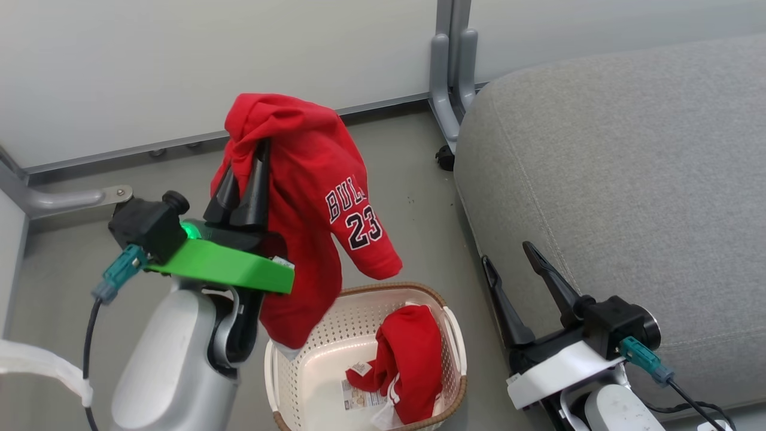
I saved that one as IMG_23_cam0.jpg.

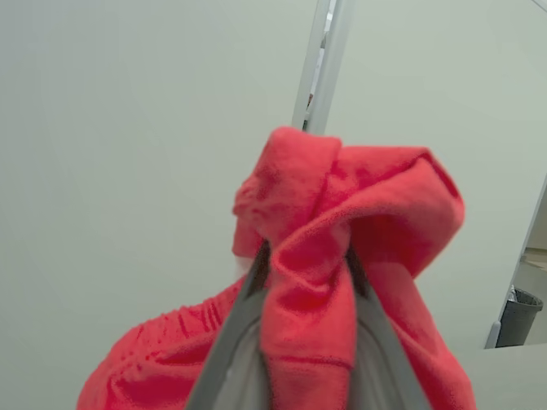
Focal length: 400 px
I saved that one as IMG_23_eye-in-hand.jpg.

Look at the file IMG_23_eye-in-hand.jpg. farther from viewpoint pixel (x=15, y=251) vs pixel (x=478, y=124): pixel (x=478, y=124)
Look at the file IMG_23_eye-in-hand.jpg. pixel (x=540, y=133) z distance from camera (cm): 123.4
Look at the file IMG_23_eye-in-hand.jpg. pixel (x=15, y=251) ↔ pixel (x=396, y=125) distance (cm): 79.7
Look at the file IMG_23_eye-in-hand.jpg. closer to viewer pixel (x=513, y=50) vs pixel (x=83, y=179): pixel (x=83, y=179)
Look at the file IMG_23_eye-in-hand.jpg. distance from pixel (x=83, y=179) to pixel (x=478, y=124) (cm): 98.6
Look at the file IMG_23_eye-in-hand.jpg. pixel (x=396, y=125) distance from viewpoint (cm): 93.5
